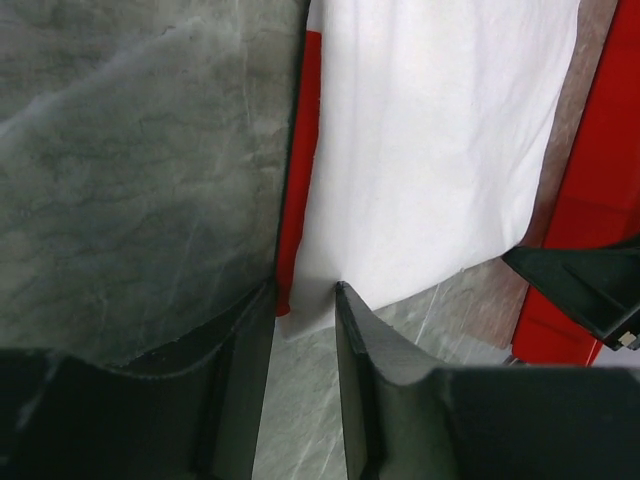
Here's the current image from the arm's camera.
How far ahead, along the approach direction, is the white cloth at 441,90 from the gripper fingers? Report lengths in meters. Tell me briefly.
The approach depth from the fingertips to the white cloth at 441,90 is about 0.068 m.
The white cloth at 441,90 is on the left or the right of the end effector? Tell me briefly.
Relative to my fingers, the white cloth at 441,90 is on my right.
